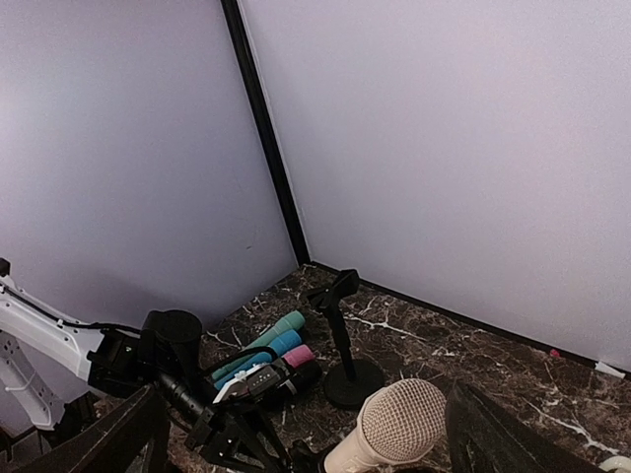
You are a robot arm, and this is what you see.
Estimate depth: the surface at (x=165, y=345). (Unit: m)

About 0.337 m

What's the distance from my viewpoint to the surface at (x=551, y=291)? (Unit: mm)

About 474 mm

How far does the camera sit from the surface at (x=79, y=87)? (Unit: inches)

About 21.8 in

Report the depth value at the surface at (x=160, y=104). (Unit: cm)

About 68.4 cm

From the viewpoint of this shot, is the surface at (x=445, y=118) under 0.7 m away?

Yes

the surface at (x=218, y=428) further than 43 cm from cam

No

